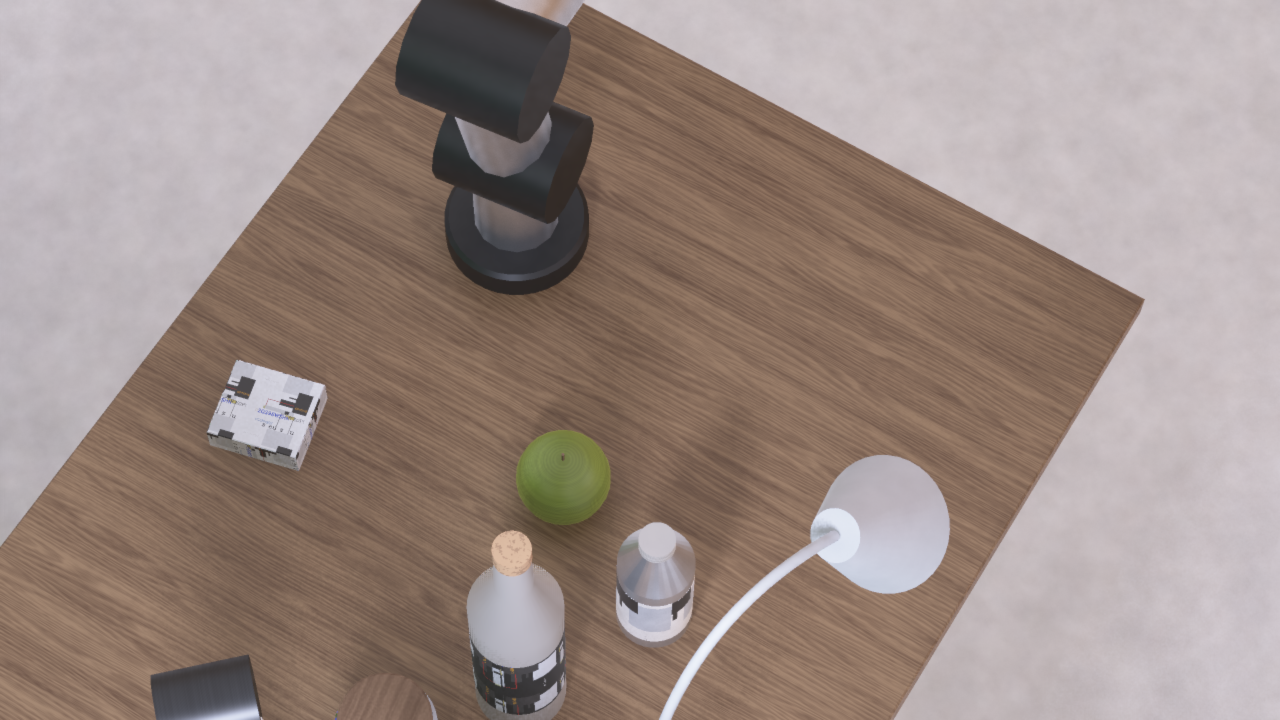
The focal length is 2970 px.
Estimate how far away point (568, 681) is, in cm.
247.8
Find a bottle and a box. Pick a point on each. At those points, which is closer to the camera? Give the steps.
Bottle: at (517, 635), depth: about 228.0 cm
Box: at (267, 415), depth: about 255.1 cm
Depths: 228.0 < 255.1
Closer: bottle
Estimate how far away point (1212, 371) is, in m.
3.549
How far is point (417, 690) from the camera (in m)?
2.365
